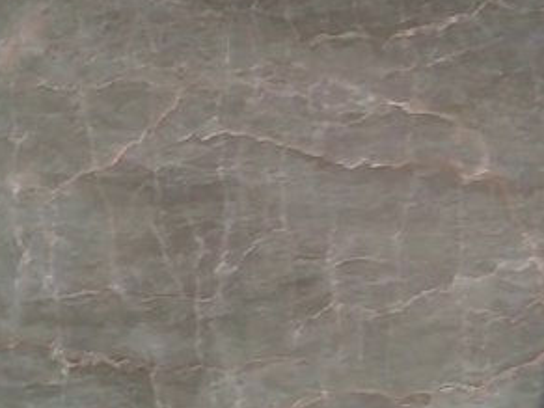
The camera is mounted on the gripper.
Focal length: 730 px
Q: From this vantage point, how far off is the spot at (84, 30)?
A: Approx. 0.235m.
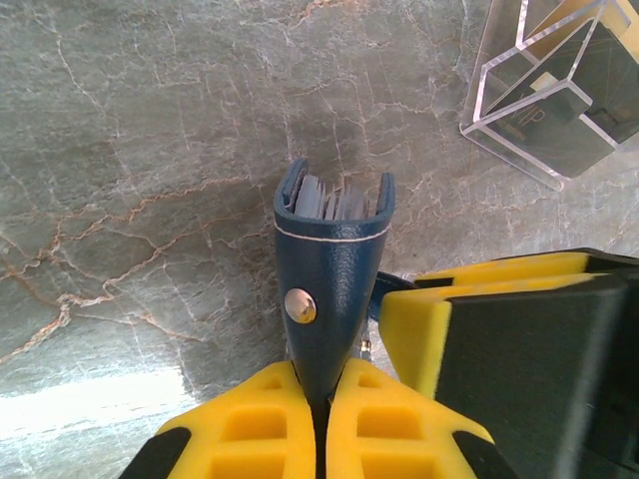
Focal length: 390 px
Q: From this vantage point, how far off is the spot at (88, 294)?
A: Approx. 0.118m.
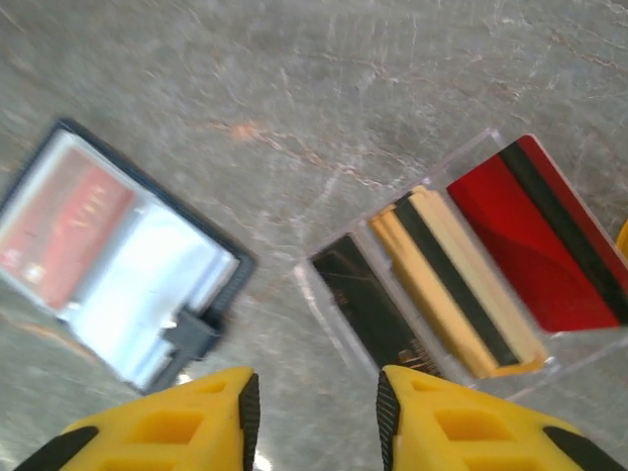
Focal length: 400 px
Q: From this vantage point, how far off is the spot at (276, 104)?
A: Approx. 0.237m.
